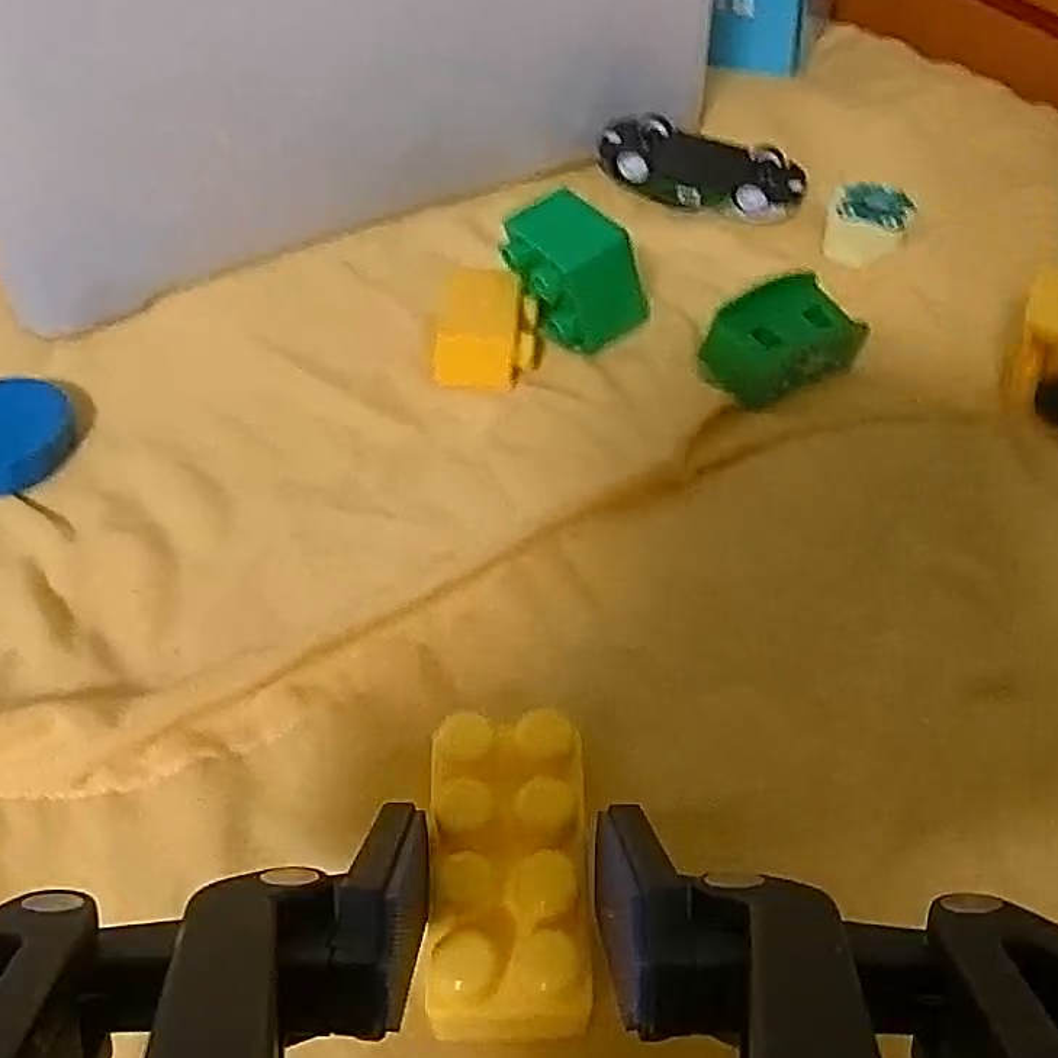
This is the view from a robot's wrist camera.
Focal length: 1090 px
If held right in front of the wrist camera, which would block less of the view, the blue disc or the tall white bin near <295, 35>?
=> the blue disc
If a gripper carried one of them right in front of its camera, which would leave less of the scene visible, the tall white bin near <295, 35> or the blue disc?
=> the tall white bin
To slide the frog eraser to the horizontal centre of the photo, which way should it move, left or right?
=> left
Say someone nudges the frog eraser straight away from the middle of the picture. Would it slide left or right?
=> right
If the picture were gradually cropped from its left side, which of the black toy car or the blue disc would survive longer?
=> the black toy car
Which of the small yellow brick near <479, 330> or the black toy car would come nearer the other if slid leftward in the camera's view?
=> the black toy car
